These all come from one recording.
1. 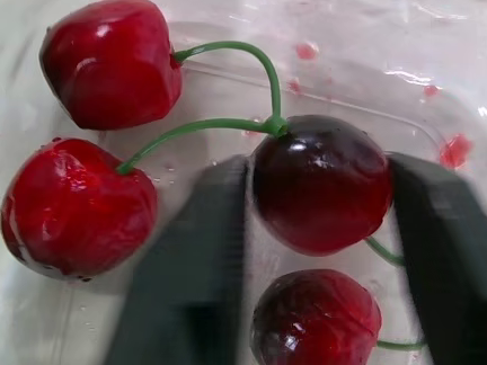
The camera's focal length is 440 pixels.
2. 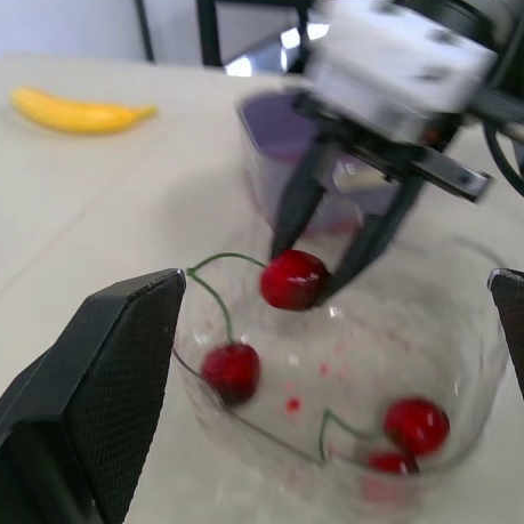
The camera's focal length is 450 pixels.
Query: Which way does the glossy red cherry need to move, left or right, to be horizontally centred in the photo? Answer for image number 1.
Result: right
